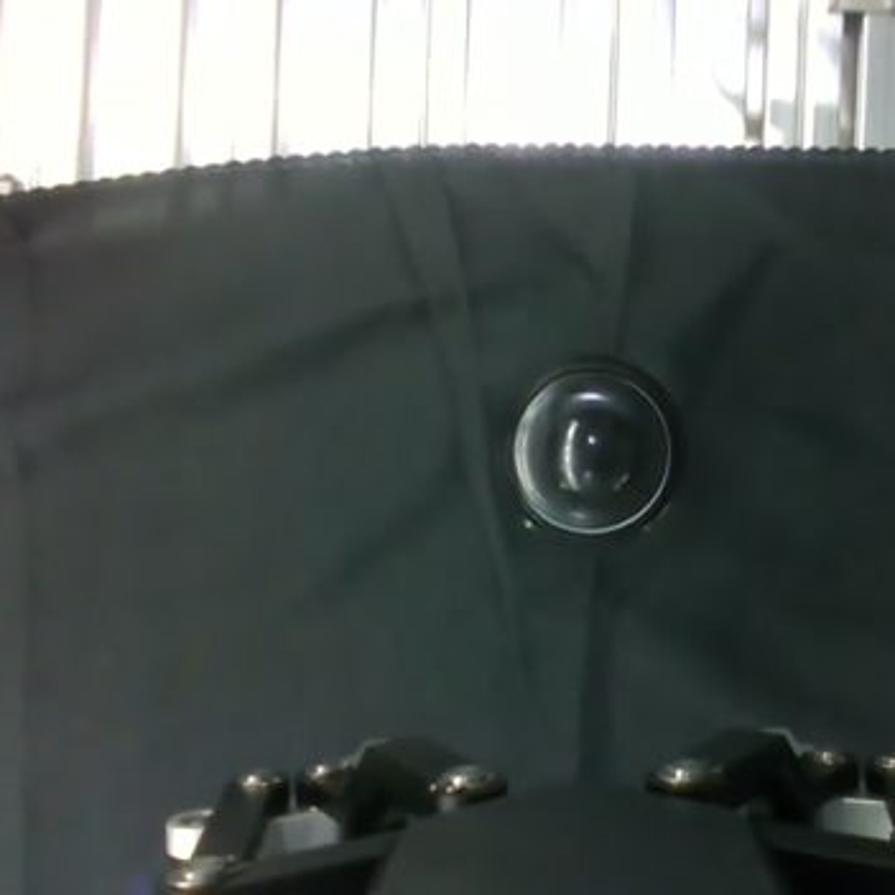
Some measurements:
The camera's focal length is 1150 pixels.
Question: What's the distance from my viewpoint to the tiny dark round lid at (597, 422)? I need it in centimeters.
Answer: ~37.1 cm

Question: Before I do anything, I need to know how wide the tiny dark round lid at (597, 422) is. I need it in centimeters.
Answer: ~5.2 cm

